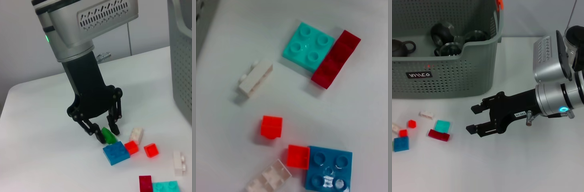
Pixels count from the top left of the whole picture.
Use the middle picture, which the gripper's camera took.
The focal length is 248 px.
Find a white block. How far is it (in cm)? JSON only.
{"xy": [256, 79], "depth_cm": 19.4}
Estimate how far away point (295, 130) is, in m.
0.198
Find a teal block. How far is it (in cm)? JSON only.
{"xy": [308, 47], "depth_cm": 20.1}
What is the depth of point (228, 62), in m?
0.213
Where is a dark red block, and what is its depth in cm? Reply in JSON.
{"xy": [335, 59], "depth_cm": 19.9}
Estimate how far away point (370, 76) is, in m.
0.203
